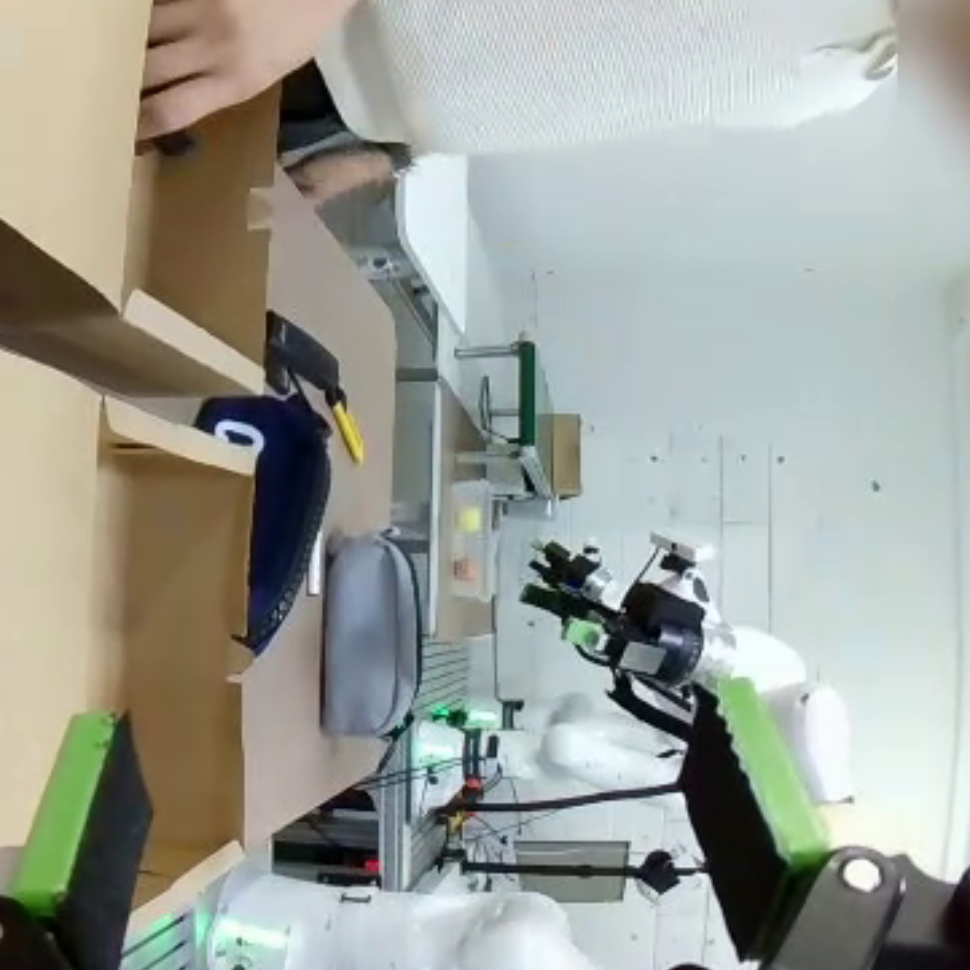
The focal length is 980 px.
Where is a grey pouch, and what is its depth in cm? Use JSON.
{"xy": [372, 665], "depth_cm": 99.1}
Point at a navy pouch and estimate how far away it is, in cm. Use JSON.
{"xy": [288, 436], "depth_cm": 73.7}
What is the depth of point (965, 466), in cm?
319.8
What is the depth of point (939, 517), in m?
3.198
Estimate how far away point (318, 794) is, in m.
0.963
